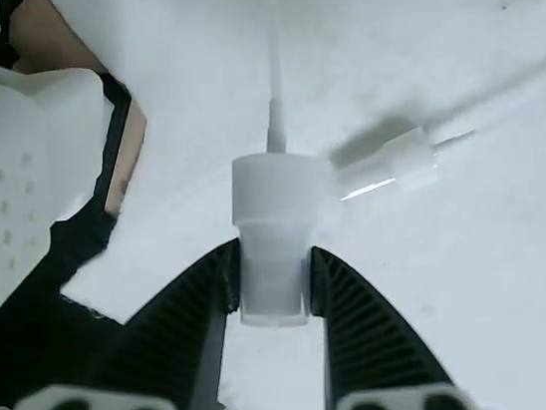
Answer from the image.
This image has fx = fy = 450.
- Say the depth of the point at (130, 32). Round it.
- It's 19 centimetres away.
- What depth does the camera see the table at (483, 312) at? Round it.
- Somewhere near 22 centimetres.
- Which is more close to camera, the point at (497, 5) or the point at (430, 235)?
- The point at (497, 5), by the look of it.
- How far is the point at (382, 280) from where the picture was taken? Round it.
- Somewhere near 22 centimetres.
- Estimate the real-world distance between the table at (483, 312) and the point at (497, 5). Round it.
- Somewhere around 14 centimetres.
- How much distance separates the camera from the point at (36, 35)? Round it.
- The point at (36, 35) sits about 21 centimetres away.
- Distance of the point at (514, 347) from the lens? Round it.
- Maybe 23 centimetres.
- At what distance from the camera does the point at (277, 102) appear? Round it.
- Close to 19 centimetres.
